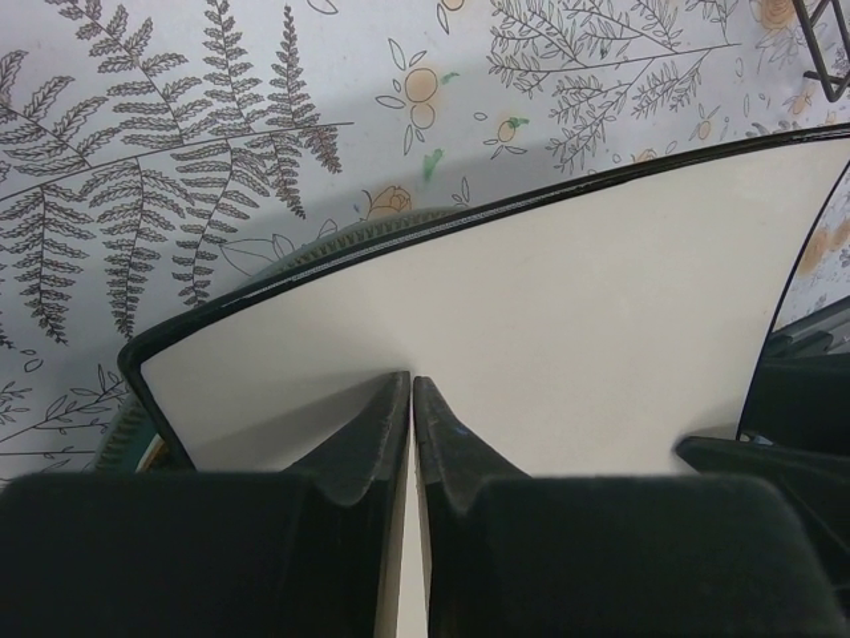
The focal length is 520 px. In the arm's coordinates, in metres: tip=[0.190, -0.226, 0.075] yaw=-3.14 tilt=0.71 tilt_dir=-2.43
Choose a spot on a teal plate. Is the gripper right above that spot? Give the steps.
Teal plate: at (140, 457)
Spot straight below the gripper: (324, 314)
Error right in the picture ≈ -0.070 m
Error up in the picture ≈ -0.006 m
Picture right, in the arm's axes = (cos(yaw), sin(yaw)) = (cos(-3.14), sin(-3.14)) = (-1.000, -0.002)
Picture up, in the arm's axes = (-sin(yaw), cos(yaw)) = (0.002, -1.000)
Move = error right × picture right + error up × picture up = -0.070 × (-1.000, -0.002) + (-0.006) × (0.002, -1.000) = (0.070, 0.006) m
Target = tip + move = (0.190, -0.226) + (0.070, 0.006) = (0.260, -0.220) m
Distance to move = √(0.070² + 0.006²) = 0.070 m
Lined up (within 0.02 m)? 0.070 ≥ 0.02, so no
